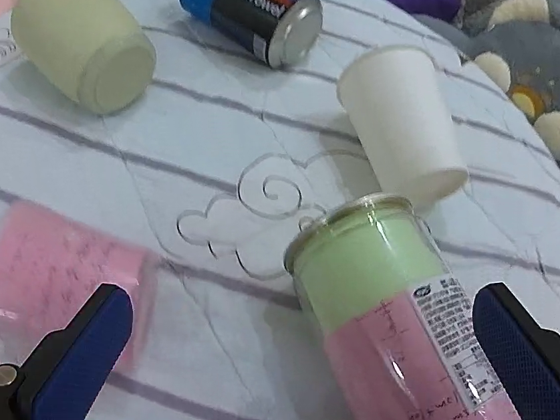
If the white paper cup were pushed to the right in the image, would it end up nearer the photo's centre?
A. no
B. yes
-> A.
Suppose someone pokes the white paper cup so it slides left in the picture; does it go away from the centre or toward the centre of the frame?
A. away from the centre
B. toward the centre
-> B.
